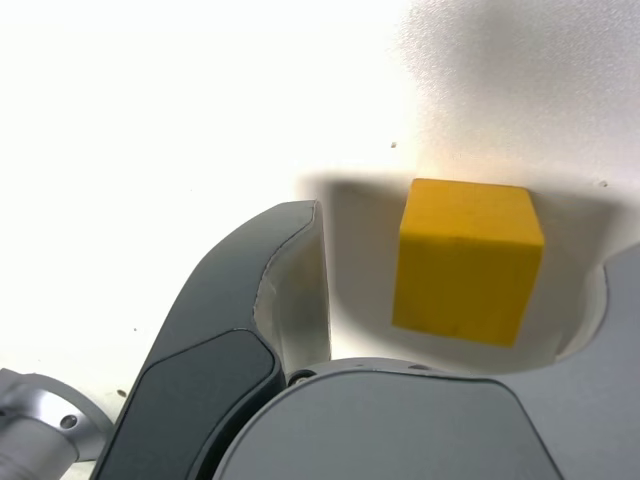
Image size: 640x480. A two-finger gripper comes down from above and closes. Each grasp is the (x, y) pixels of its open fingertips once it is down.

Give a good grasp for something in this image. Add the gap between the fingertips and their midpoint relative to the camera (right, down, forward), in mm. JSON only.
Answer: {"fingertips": [[374, 230], [550, 255]], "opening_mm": 62, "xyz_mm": [51, 1, 142]}

